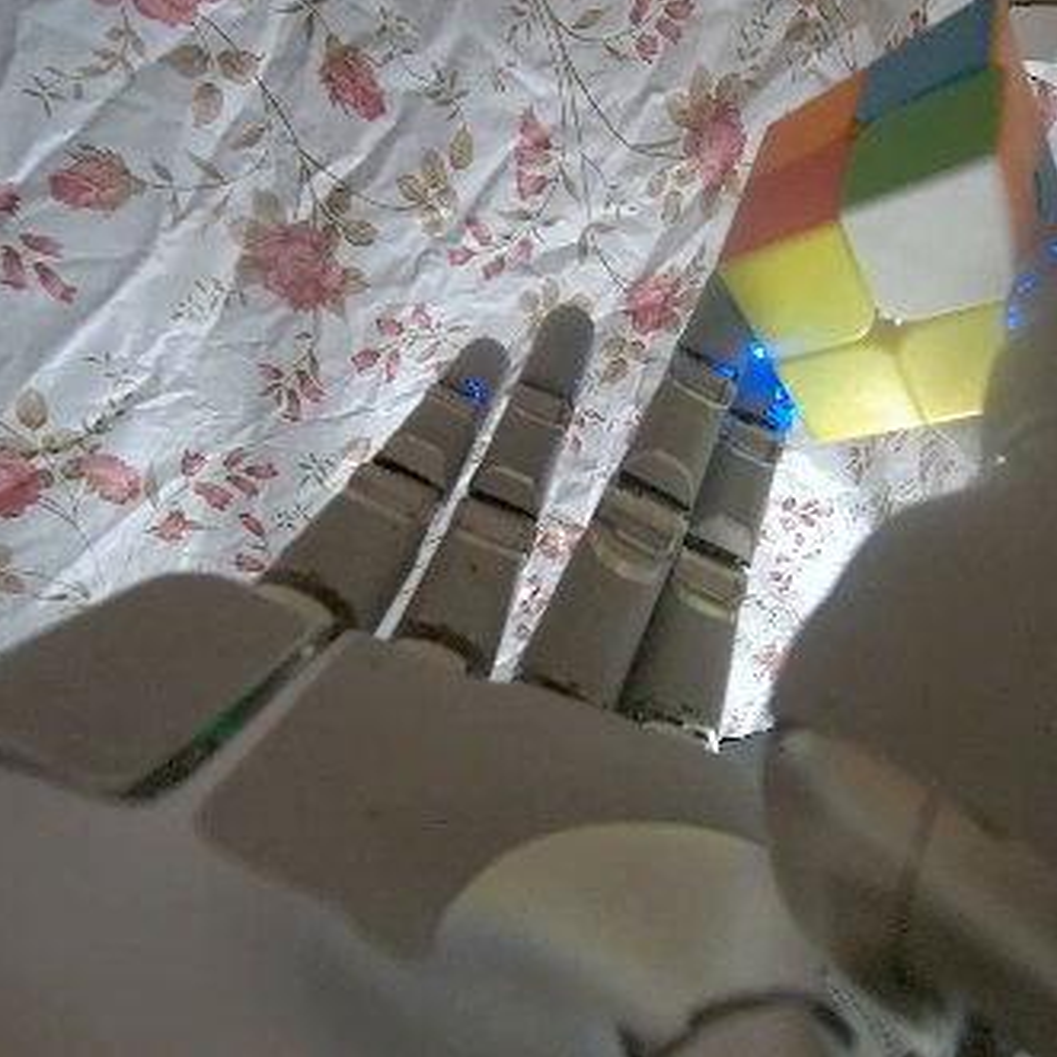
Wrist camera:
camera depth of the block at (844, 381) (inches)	6
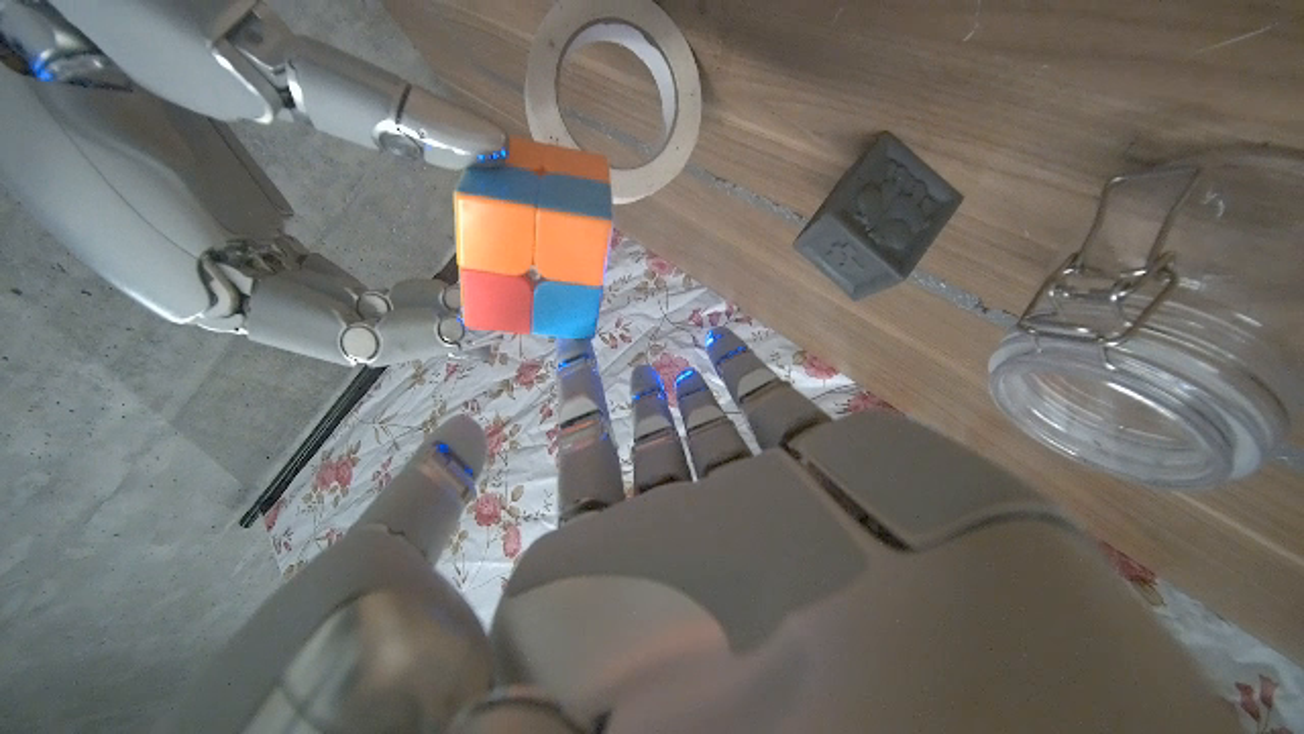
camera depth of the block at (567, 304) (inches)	6
